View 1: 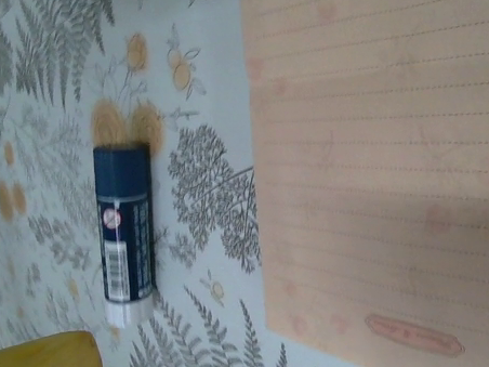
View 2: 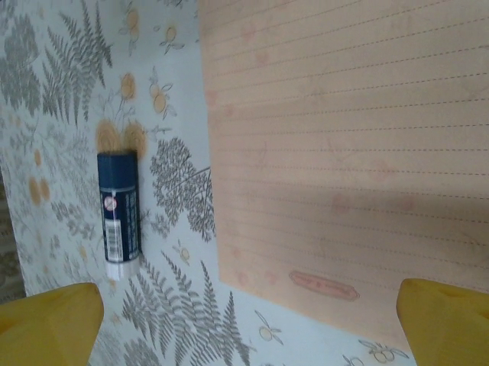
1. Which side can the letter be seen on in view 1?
Right
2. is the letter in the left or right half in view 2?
Right
